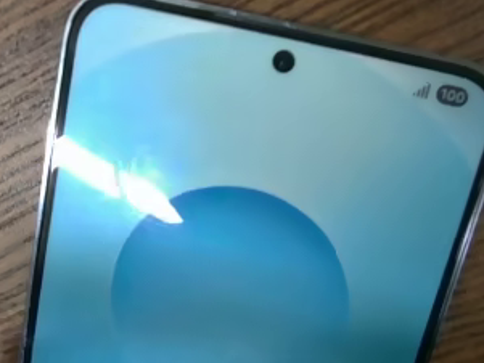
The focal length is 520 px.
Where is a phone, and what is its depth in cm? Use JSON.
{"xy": [274, 148], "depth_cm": 8.9}
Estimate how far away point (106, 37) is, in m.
0.09
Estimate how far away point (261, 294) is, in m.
0.10
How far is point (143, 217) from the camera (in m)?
0.09
